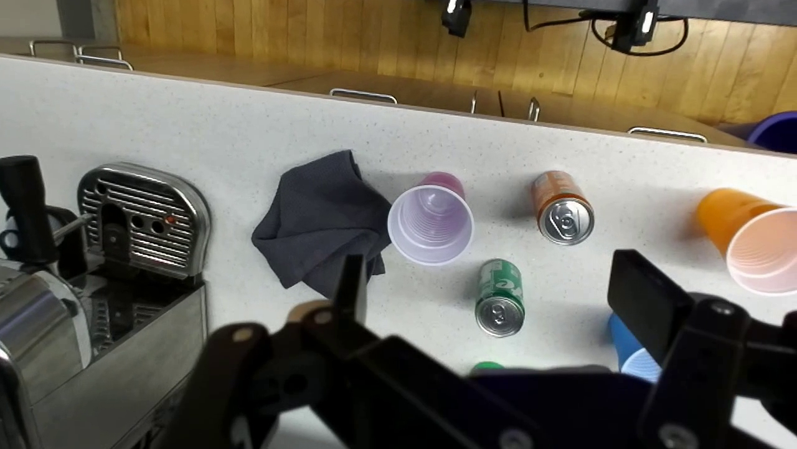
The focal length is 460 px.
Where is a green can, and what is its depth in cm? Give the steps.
Position in the image: (499, 304)
Endpoints: (479, 298), (522, 298)
Span in the image = 522 - 479 = 43 px
Real span ≈ 5.2 cm
Distance = focal length · real span / span in the image = 460 · 5.2 / 43 = 55.6 cm
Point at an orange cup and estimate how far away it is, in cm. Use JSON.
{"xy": [748, 225], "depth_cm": 45.1}
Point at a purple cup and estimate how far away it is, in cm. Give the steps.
Position in the image: (430, 217)
Endpoints: (409, 189), (458, 256)
Span in the image = √((458 - 409)² + (256 - 189)²) = 83 px
Real span ≈ 9.1 cm
Distance = focal length · real span / span in the image = 460 · 9.1 / 83 = 50.4 cm
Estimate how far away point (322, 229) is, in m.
0.61
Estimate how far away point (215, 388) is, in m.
0.09
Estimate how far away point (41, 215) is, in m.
0.46
